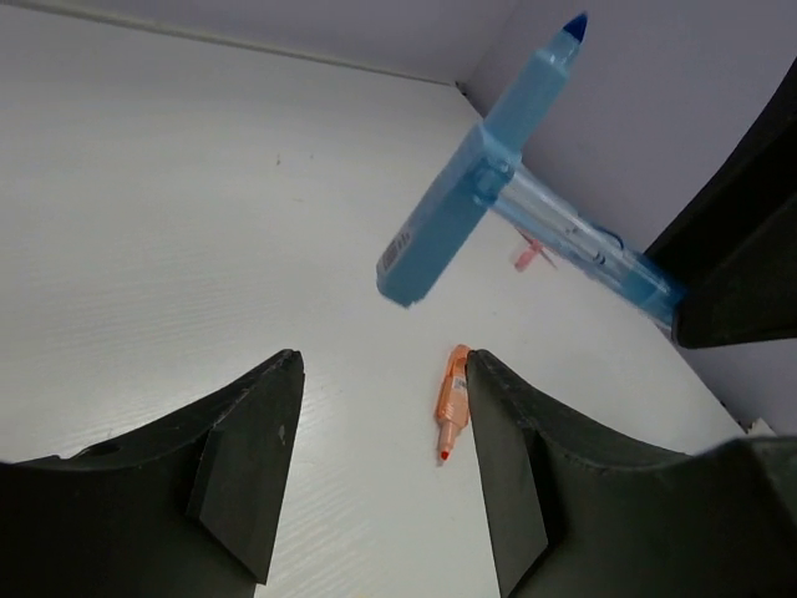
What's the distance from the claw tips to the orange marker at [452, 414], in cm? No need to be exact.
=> 25 cm away.
